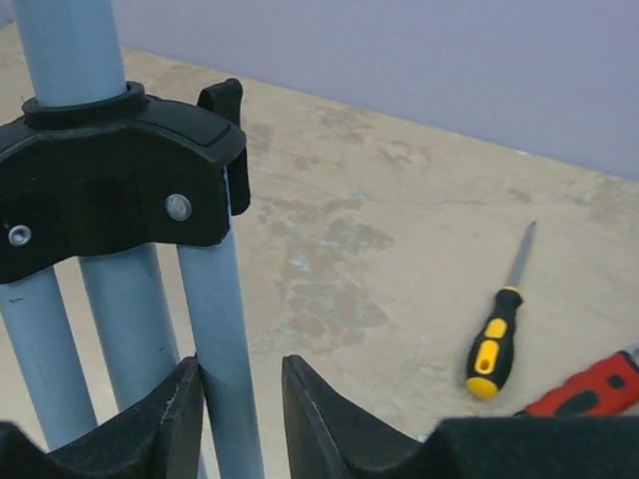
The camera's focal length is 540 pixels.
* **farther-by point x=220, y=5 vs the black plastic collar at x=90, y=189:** 499 mm
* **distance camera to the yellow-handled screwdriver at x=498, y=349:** 405 mm
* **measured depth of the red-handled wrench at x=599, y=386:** 410 mm
